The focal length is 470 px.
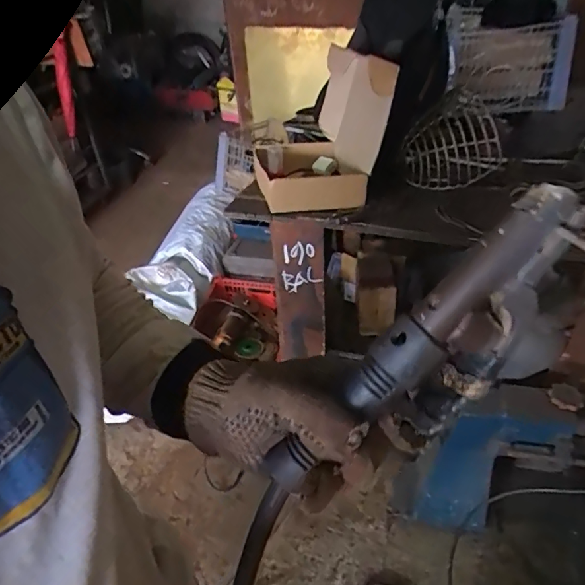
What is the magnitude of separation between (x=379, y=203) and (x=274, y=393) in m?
0.865

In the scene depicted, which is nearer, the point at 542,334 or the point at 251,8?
the point at 542,334

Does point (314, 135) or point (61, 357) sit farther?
point (314, 135)

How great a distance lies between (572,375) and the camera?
1102 mm

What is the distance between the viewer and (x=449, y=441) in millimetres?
1121

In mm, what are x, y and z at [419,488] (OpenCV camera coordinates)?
(326, 502, 1210)

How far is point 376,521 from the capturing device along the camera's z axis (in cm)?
126.4

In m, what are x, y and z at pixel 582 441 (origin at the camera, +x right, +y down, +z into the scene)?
(0.625, 0.321, 1.020)

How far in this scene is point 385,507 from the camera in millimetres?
1287

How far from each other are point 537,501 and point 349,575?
520 mm

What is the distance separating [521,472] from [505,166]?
2.336ft

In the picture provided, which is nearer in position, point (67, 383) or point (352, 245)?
point (67, 383)

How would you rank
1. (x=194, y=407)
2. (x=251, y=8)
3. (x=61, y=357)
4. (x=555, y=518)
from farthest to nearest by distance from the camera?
(x=251, y=8), (x=555, y=518), (x=194, y=407), (x=61, y=357)

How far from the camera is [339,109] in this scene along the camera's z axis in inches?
41.72

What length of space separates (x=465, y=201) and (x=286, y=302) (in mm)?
480

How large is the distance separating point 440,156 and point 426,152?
4.7 centimetres

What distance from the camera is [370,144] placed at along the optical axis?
935 millimetres

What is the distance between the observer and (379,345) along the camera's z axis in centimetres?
27.3

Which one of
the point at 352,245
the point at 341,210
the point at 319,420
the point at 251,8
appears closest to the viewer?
the point at 319,420

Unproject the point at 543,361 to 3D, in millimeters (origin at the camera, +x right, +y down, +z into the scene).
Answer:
(555, 153, 1046)

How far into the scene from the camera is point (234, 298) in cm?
160.5

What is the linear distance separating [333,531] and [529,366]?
659 mm

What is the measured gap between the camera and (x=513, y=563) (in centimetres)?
121.3
